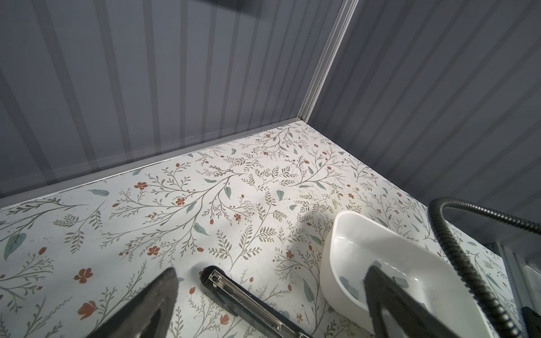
Is the grey strip at 72,96 less or more of a hazard to an arm working on the right side of the view than to one on the left?
less

Suppose the image is cut in two down the middle and only the right piece is saved. Is the part of the white bowl at 361,243 in the saved piece?
yes

Poking the white bowl at 361,243 so it moves away from the image's vertical centre line: left or right side?
left

